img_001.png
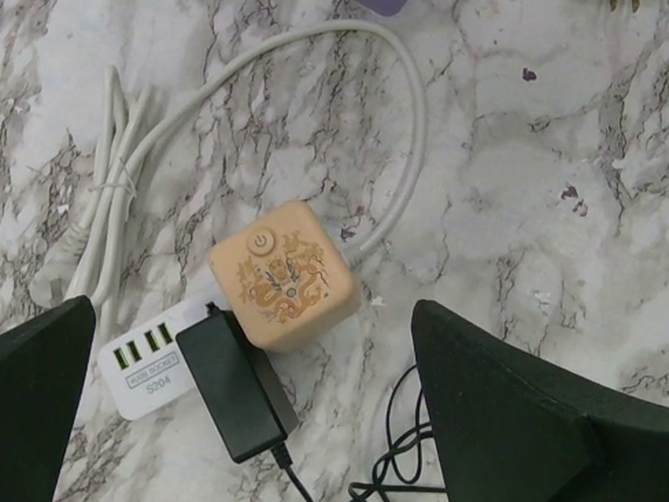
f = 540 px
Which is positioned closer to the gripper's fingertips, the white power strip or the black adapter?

The black adapter

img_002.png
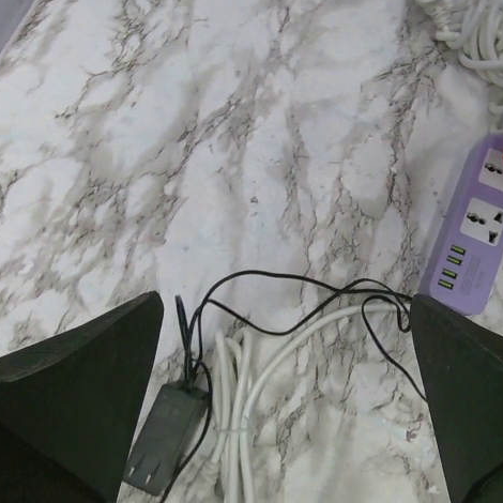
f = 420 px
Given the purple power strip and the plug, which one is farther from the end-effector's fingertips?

The purple power strip

